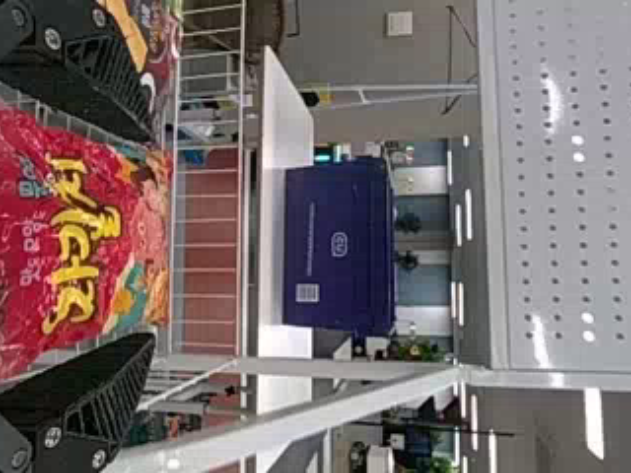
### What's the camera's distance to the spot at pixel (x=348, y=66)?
2.216 metres.

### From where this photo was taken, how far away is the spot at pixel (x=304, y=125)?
1.641 metres.

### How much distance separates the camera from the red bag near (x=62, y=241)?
0.259 metres.

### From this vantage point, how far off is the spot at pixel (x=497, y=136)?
0.403 metres.

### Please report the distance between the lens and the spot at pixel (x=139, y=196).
0.331 metres.

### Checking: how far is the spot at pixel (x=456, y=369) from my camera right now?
0.383 metres.

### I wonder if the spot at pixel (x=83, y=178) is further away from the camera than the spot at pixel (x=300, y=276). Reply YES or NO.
NO.

